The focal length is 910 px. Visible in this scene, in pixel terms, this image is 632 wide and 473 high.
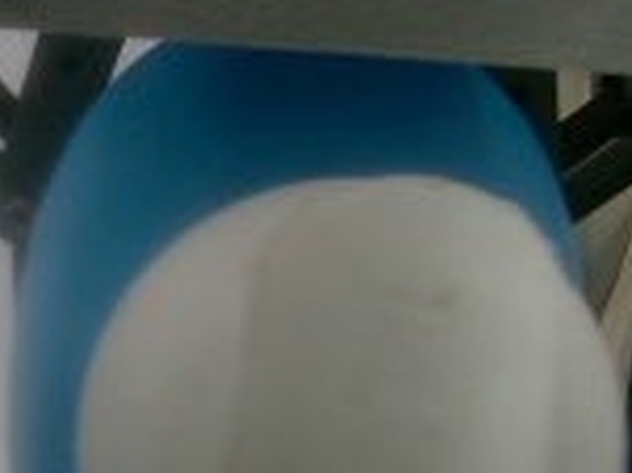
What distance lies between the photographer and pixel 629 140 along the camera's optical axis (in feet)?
0.42

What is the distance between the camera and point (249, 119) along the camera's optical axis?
80mm

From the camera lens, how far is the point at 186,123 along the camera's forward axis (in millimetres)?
81

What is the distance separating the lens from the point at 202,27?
68 millimetres

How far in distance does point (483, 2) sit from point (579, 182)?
6.4cm

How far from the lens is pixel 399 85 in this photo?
0.275 ft

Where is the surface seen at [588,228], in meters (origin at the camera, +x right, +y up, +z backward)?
(0.137, 0.003, -0.511)

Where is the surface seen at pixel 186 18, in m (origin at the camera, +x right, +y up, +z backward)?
(-0.010, 0.016, -0.067)

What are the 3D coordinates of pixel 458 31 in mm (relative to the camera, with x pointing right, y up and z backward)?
(10, 15, -70)

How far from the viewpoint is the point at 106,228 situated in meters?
0.08

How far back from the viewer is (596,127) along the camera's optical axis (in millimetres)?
129

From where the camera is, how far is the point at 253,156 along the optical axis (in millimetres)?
78

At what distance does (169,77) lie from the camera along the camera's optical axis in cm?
8.4

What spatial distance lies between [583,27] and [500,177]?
0.02 meters
